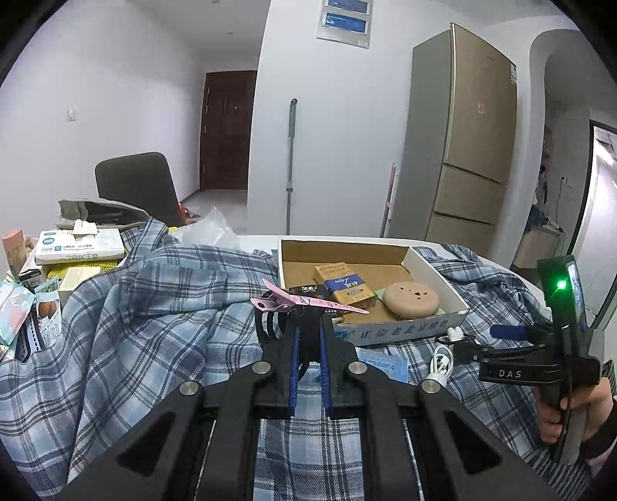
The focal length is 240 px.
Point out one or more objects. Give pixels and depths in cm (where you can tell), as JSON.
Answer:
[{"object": "black hair band", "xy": [270, 328]}, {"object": "box", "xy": [401, 334], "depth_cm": 25.1}, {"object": "pink clip", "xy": [305, 301]}]

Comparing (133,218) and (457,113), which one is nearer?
(133,218)

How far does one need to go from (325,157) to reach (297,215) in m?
0.406

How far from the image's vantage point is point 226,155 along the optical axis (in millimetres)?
3575

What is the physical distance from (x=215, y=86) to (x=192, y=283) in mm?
4248

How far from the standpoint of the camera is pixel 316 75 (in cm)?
108.7

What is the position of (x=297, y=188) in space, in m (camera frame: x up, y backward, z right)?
(0.440, -1.405, -0.063)

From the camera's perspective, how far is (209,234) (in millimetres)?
366

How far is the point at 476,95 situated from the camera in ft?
2.395

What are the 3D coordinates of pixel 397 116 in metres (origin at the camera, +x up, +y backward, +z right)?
(0.914, -1.230, 0.569)

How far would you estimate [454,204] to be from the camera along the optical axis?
1015 millimetres

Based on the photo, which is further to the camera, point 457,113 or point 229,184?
point 229,184

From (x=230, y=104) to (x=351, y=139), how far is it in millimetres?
3056

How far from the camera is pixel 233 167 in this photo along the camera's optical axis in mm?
3684

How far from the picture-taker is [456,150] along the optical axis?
88.5 centimetres

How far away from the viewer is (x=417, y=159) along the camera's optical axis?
1.176 metres

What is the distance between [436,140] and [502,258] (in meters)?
1.067

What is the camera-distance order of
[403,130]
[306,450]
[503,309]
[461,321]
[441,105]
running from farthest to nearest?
[403,130] > [441,105] > [503,309] > [461,321] > [306,450]
